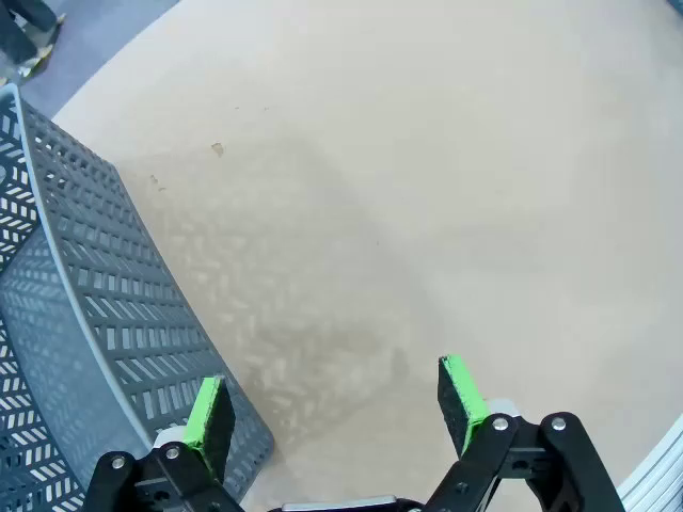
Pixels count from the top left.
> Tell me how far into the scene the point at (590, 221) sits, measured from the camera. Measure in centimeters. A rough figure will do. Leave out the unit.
24
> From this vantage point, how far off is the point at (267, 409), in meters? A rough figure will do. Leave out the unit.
0.25
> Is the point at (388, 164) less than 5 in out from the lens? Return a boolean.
false
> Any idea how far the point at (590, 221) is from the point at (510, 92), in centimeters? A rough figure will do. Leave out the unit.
11
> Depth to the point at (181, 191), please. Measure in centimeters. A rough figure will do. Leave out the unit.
28
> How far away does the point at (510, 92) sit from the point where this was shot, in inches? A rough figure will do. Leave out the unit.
10
